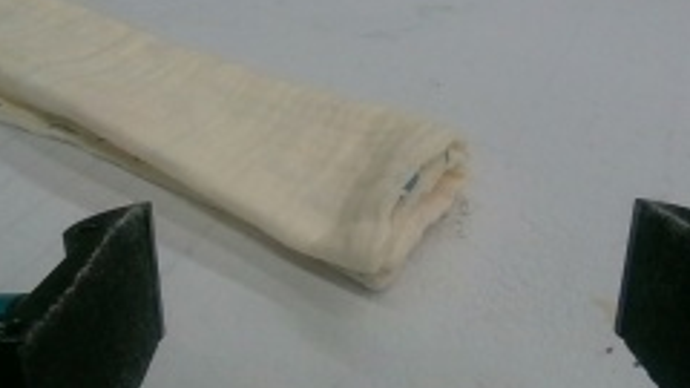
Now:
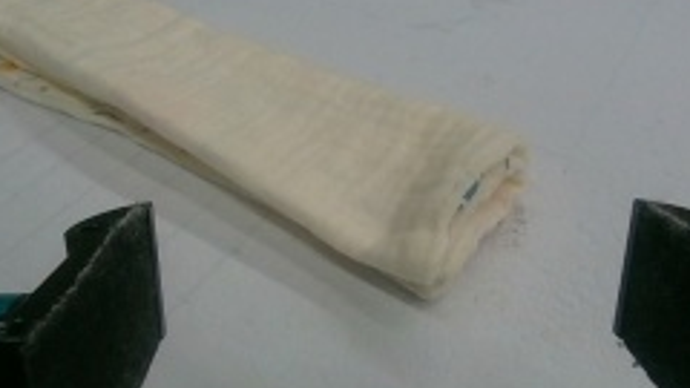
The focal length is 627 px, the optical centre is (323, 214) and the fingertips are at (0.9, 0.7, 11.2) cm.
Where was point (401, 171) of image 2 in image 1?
[347, 168]
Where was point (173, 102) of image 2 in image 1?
[125, 111]
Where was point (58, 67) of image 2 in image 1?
[12, 82]
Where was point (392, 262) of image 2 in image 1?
[338, 254]
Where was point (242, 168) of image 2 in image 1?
[194, 171]
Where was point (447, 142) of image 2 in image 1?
[389, 139]
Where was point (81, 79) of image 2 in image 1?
[34, 93]
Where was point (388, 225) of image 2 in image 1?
[335, 220]
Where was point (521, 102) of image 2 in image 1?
[465, 102]
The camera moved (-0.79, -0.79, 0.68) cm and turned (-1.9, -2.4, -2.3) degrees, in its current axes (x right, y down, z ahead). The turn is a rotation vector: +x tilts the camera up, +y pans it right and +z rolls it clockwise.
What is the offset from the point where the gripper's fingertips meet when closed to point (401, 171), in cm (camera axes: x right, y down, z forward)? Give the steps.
Same point in image 1: (347, 168)
Lens distortion: small
With the camera's turn undone = (347, 168) rotated by (1.9, 2.4, 2.3) degrees = (376, 148)
Parallax in x = 376 − 401 = -25 px
Pixels from centre = 376 − 323 = 53 px
Depth = (focal length × move right − pixels from centre × move ahead) / parallax = (627 × (-0.79) − 53 × 0.68) / (-25) = (-495.33 − 36.04) / (-25) = -531.37 / (-25) = 21.3 cm
Right of the camera = (x − centre x) × depth / focal length = (401 − 323) × 21.3 / 627 = 2.6 cm
Down from the camera = (y − centre y) × depth / focal length = (171 − 214) × 21.3 / 627 = -1.5 cm
Offset = (right, down, depth) − fingertips = (2.6, -1.5, 21.3) − (0.9, 0.7, 11.2) = (1.7, -2.2, 10.1) cm
Between the fingers? no
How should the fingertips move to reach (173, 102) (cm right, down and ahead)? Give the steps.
Same point in image 1: (125, 111)
Lens distortion: small
With the camera's turn undone = (125, 111) rotated by (1.9, 2.4, 2.3) degrees = (157, 84)
Parallax in y = 84 − 102 = -18 px
Pixels from centre = 84 − 214 = -130 px
Depth = (focal length × move down − pixels from centre × move ahead) / parallax = (627 × (-0.79) − (-130) × 0.68) / (-18) = (-495.33 − (-88.4)) / (-18) = -406.93 / (-18) = 22.6 cm
Right of the camera = (x − centre x) × depth / focal length = (173 − 323) × 22.6 / 627 = -5.4 cm
Down from the camera = (y − centre y) × depth / focal length = (102 − 214) × 22.6 / 627 = -4.0 cm
Offset = (right, down, depth) − fingertips = (-5.4, -4.0, 22.6) − (0.9, 0.7, 11.2) = (-6.3, -4.7, 11.4) cm
Between the fingers? no
